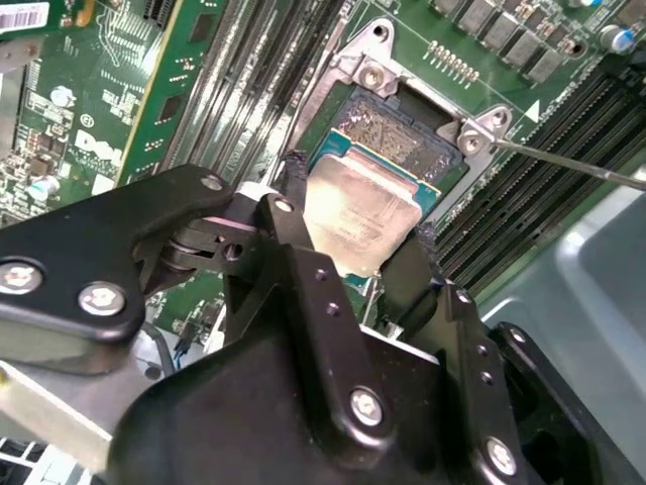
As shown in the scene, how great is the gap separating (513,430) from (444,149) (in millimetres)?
110

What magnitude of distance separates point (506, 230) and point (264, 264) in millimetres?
126

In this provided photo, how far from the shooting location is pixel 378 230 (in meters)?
0.14

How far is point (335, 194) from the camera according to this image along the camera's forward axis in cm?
13.7

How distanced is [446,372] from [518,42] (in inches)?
4.45

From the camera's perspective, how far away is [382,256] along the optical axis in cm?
15.1

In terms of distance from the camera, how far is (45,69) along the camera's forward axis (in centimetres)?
15.0

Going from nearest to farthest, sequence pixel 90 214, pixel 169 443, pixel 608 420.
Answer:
pixel 169 443 < pixel 90 214 < pixel 608 420

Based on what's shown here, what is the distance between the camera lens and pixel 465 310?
113mm

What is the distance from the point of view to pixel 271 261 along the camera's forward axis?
9.4cm

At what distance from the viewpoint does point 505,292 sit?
19.6 centimetres

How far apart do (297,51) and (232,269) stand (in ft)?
0.27

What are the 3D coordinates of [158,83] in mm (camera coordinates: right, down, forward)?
(-50, -49, 123)

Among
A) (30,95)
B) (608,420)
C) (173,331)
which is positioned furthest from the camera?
(173,331)

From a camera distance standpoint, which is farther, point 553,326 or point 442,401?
point 553,326

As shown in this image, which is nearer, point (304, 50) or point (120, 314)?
point (120, 314)

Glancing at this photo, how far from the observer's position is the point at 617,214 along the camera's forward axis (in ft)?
0.55

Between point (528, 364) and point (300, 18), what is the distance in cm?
12.8

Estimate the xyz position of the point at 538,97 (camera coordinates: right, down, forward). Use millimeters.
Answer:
(81, -53, 148)

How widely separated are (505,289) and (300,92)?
0.14m

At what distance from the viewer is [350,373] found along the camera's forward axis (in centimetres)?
6.6

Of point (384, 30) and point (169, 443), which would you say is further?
point (384, 30)

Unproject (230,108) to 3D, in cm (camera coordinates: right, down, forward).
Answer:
(-3.5, -5.0, 15.2)
